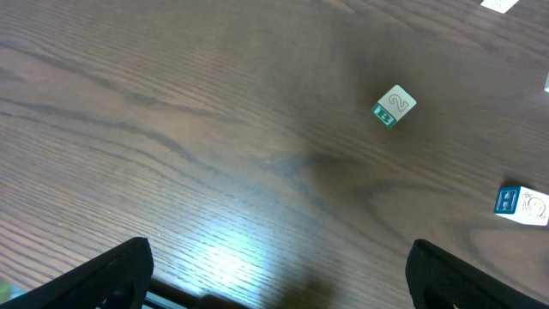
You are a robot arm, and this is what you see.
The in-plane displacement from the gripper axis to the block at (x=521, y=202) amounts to 9.4 in to the right and 3.5 in down.
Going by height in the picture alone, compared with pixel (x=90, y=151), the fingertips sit lower.
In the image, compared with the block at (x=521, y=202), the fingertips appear lower.
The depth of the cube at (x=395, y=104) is 11.6 in.
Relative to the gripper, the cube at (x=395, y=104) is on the right.
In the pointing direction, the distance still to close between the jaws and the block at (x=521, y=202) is 6.0 in.
